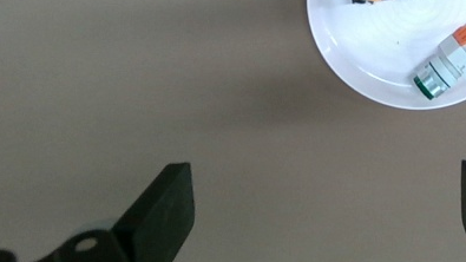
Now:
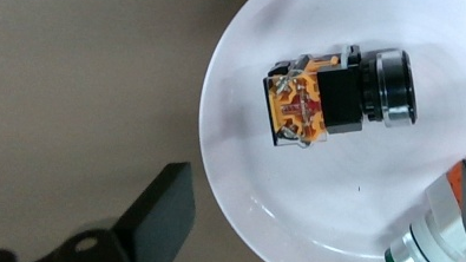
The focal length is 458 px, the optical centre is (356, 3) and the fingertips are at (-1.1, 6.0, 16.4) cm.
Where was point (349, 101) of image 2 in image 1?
out of view
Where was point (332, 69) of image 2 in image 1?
out of view
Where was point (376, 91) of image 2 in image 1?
out of view
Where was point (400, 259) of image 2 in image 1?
[424, 78]
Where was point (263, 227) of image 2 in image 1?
[340, 60]
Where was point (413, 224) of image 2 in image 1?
[431, 61]
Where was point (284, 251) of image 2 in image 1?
[352, 77]
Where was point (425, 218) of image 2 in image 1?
[438, 57]
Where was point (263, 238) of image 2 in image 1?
[340, 67]
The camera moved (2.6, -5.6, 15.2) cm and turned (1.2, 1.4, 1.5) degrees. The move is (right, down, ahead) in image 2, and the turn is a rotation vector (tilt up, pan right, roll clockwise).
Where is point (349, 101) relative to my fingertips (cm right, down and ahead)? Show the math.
Same point in image 1: out of view, so can't triangulate
Depth ≈ 20.5 cm
Right of the camera = (x - centre x) × depth / focal length = (349 - 356) × 20.5 / 458 = -0.3 cm
Down from the camera = (y - centre y) × depth / focal length = (101 - 3) × 20.5 / 458 = 4.4 cm
Offset = (right, down, depth) - fingertips = (-0.3, 4.4, 20.5) - (-1.1, 6.0, 16.4) = (0.8, -1.6, 4.1) cm
Between the fingers? no
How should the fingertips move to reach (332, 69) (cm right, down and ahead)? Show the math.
Same point in image 1: out of view, so can't triangulate
Depth ≈ 20.4 cm
Right of the camera = (x - centre x) × depth / focal length = (332 - 356) × 20.4 / 458 = -1.1 cm
Down from the camera = (y - centre y) × depth / focal length = (69 - 3) × 20.4 / 458 = 2.9 cm
Offset = (right, down, depth) - fingertips = (-1.1, 2.9, 20.4) - (-1.1, 6.0, 16.4) = (0.0, -3.1, 4.0) cm
Between the fingers? no
